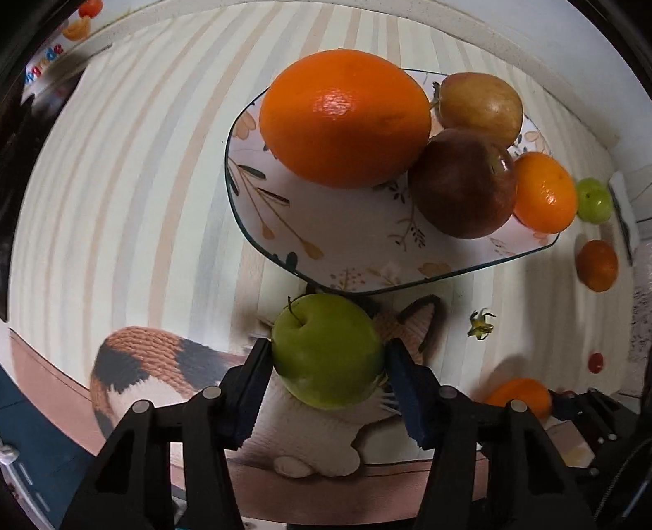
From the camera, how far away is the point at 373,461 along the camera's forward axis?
0.448 ft

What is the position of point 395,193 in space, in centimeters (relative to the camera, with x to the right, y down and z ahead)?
(4.4, -4.6, 15.4)

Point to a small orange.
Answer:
[545,192]

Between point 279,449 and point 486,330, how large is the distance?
0.552 feet

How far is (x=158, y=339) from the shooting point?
0.137m

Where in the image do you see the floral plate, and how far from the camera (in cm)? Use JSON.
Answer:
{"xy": [326, 227], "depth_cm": 14.5}

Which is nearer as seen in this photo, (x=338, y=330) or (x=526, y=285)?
(x=338, y=330)

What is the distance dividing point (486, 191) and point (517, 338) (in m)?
0.134

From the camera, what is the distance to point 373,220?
0.150m

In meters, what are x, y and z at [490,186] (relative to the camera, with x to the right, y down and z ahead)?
(0.080, -0.039, 0.100)

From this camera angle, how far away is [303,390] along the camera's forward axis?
0.098 m

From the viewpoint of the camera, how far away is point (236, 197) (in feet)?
0.406

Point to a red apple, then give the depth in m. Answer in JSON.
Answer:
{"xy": [462, 184], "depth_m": 0.103}

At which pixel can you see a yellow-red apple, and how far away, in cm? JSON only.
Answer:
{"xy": [481, 106], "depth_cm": 11.4}

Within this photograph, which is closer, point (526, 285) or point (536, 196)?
point (536, 196)

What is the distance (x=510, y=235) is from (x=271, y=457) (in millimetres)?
231

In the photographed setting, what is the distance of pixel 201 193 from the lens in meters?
0.152

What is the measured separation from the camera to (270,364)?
10.2 cm

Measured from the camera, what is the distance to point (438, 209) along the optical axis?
119 millimetres

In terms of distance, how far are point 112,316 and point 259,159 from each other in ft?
0.505

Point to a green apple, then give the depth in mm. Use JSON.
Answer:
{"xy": [328, 352], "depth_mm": 95}

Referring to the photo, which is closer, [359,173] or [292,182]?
[359,173]
